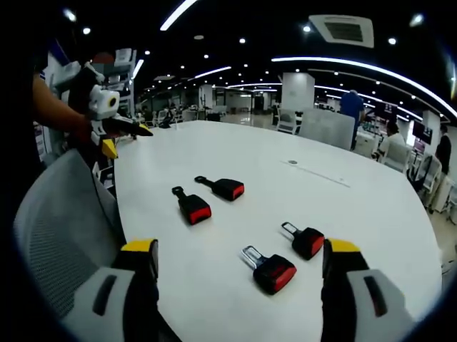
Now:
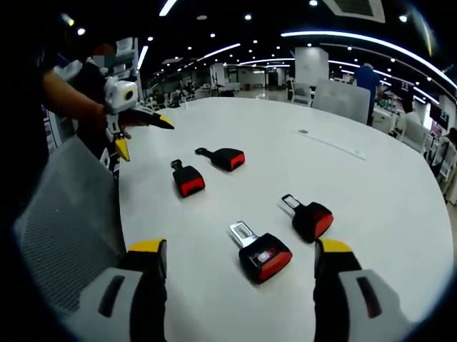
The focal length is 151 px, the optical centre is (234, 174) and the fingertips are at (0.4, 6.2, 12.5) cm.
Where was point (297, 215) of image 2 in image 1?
[295, 239]
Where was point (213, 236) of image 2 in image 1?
[226, 260]
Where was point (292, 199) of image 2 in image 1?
[290, 225]
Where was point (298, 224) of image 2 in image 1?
[297, 246]
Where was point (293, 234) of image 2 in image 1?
[294, 254]
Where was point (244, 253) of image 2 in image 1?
[258, 272]
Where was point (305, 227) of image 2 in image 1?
[304, 248]
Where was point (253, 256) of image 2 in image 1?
[266, 273]
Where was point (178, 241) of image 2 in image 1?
[193, 265]
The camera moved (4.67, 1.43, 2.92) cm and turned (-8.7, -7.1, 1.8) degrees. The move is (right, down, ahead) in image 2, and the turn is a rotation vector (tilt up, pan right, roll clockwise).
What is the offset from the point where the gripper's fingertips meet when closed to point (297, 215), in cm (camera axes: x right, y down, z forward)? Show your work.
Match in image 1: (295, 239)
Lens distortion: too large to triangulate
Depth ~ 18.6 cm
Right of the camera ~ 8.6 cm
Down from the camera ~ 5.5 cm
From the fingertips = (right, down, depth) - fingertips = (8.6, 5.5, 18.6) - (0.4, 6.2, 12.5) = (8.2, -0.7, 6.1) cm
Would the fingertips close on that exact spot? no
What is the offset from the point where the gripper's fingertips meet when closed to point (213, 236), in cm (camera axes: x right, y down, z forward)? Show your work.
Match in image 1: (226, 260)
Lens distortion: large, but it has little effect on this depth
Without the rotation = (226, 260) rotated by (8.7, 7.1, -1.8) degrees = (247, 232)
Parallax in x = 247 - 213 = 34 px
Pixels from centre = 247 - 234 = 13 px
Depth = (focal length * move right - pixels from centre * move ahead) / parallax = (151 * 4.67 - 13 * 2.92) / 34 = (705.17 - 37.96) / 34 = 667.21 / 34 = 19.6 cm
Right of the camera ~ -2.8 cm
Down from the camera ~ 8.7 cm
From the fingertips = (right, down, depth) - fingertips = (-2.8, 8.7, 19.6) - (0.4, 6.2, 12.5) = (-3.2, 2.5, 7.1) cm
Would the fingertips close on that exact spot? no
